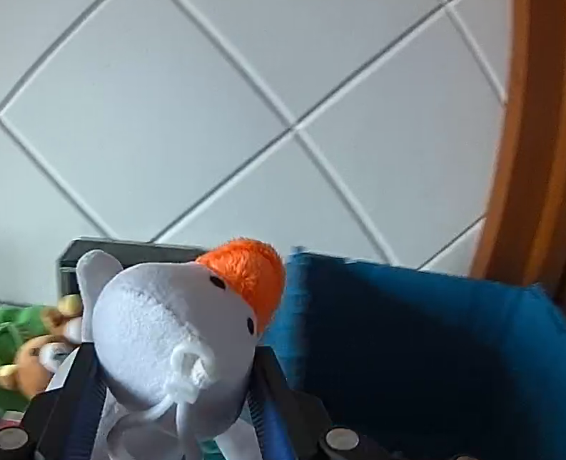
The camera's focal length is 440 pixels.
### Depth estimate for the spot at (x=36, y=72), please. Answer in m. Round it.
0.71

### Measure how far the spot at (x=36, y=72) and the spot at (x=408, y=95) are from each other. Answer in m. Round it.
0.73

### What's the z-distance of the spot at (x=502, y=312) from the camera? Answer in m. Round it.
0.62

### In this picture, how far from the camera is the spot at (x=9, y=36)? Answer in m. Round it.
0.68

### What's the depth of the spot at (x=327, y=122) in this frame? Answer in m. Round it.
0.82

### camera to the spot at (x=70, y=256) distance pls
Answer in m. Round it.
0.74

